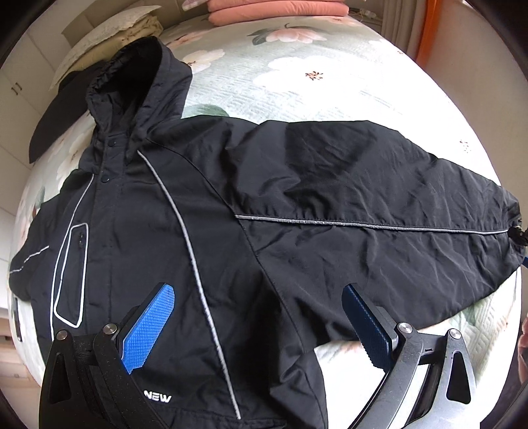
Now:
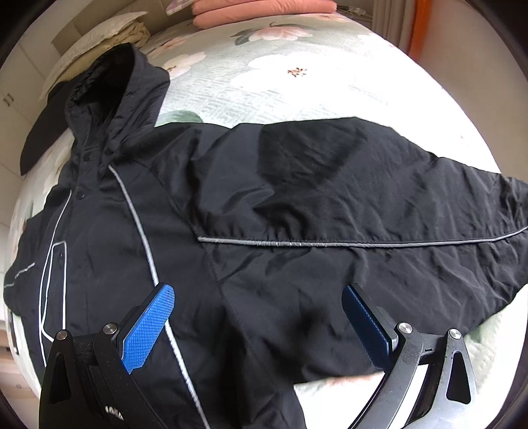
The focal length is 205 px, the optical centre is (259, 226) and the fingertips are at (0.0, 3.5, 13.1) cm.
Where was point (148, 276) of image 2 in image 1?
[184, 250]
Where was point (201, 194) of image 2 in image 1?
[238, 178]
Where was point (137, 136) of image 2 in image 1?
[167, 125]
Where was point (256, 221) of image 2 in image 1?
[287, 202]
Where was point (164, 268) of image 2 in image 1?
[200, 243]
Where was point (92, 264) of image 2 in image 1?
[119, 243]
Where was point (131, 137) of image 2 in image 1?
[161, 126]
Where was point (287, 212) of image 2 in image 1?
[313, 196]
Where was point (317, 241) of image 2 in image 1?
[337, 220]
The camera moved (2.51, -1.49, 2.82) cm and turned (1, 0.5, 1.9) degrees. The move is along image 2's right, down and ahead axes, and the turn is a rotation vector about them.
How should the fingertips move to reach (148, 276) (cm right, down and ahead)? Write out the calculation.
In image 1: (184, 250)
Lens distortion: too large to triangulate
Estimated depth ≈ 16.1 cm
Right of the camera ≈ -10.0 cm
Down from the camera ≈ 4.5 cm
From the fingertips = (right, down, depth) − fingertips = (-10.0, 4.5, 16.1) − (0.0, 3.5, 13.1) = (-10.0, 1.0, 3.0) cm
Would closing now pinch that exact spot? no
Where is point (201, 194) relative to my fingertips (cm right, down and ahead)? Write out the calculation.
In image 1: (238, 178)
Lens distortion: small
Without the rotation = (238, 178) rotated by (-1, -0.5, -1.9) degrees = (235, 182)
Disparity in x = 235 − 201 = 34 px
Pixels from centre = 235 − 259 = -24 px
Depth = (focal length × move right − pixels from centre × move ahead) ÷ disparity = (205 × 2.51 − (-24) × 2.82) ÷ 34 = (514.55 − (-67.68)) ÷ 34 = 582.23 ÷ 34 = 17.1 cm
Right of the camera ≈ -5.0 cm
Down from the camera ≈ -2.7 cm
From the fingertips = (right, down, depth) − fingertips = (-5.0, -2.7, 17.1) − (0.0, 3.5, 13.1) = (-5.0, -6.2, 4.0) cm
Would closing now pinch that exact spot? no
